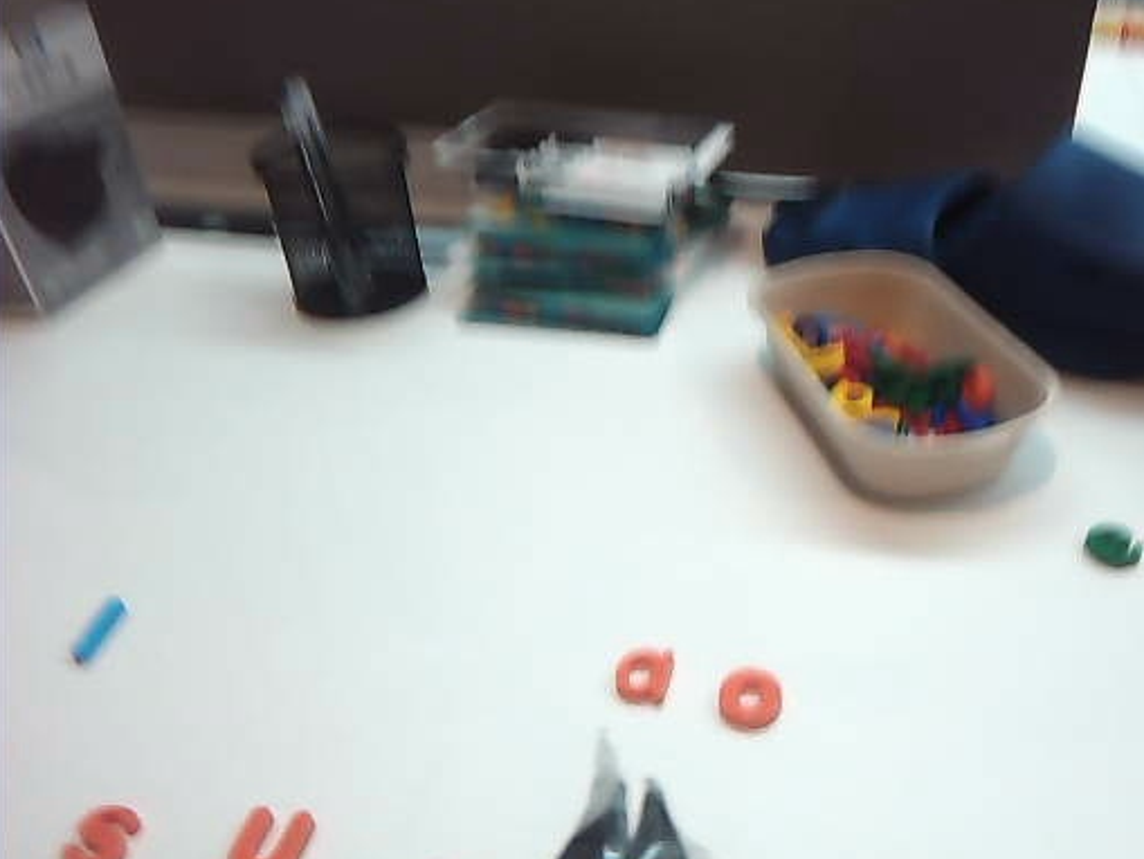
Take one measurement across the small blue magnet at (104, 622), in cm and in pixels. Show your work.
Actual span: about 3.0 cm
Edge pixels: (76, 661), (120, 601)
Span in pixels = sqrt((120 - 76)^2 + (661 - 601)^2) = 74 px
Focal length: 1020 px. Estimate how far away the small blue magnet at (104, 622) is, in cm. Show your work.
Depth = focal length * actual span / span in pixels = 1020 * 3.0 / 74 = 41.4 cm
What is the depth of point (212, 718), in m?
0.39
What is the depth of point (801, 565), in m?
0.46
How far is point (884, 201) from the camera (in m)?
0.65
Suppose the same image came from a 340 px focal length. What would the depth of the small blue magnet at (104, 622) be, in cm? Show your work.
Depth = focal length * actual span / span in pixels = 340 * 3.0 / 74 = 13.8 cm
